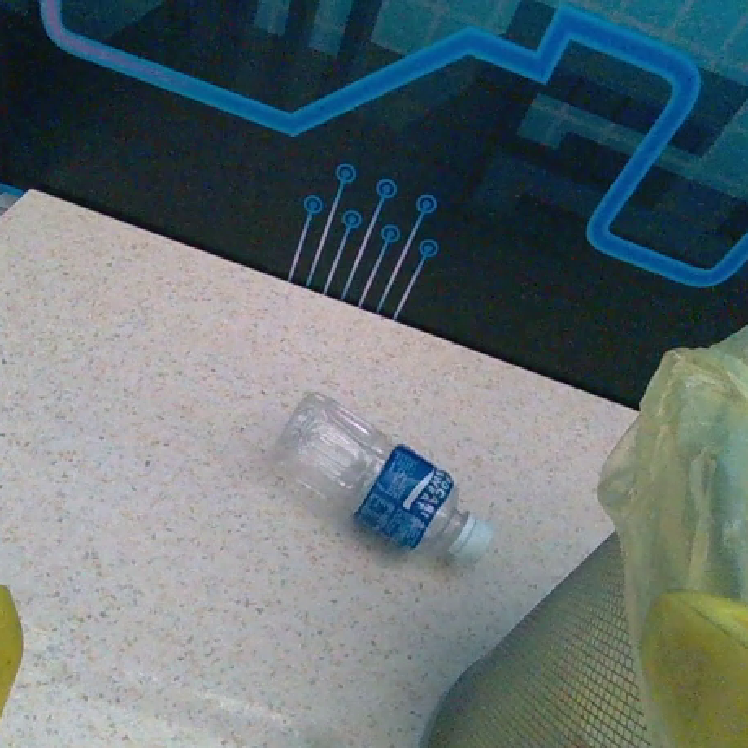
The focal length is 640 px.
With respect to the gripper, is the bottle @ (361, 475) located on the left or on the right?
right
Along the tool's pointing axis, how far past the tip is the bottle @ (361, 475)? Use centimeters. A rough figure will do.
29
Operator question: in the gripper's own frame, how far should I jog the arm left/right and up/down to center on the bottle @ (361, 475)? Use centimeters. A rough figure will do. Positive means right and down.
(2, 17)
